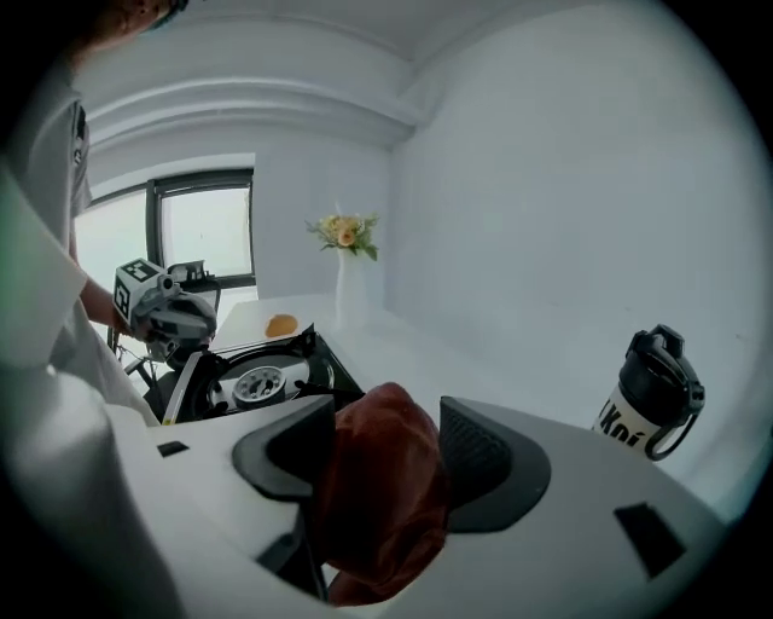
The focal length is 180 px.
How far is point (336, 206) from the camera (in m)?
1.244
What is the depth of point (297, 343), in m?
0.281
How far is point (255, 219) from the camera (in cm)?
100.8
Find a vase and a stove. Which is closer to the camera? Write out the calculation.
Vase: pixel (350, 287), depth ~ 52.8 cm
Stove: pixel (239, 379), depth ~ 19.5 cm
Compare the depths: 19.5 < 52.8
Closer to the camera: stove
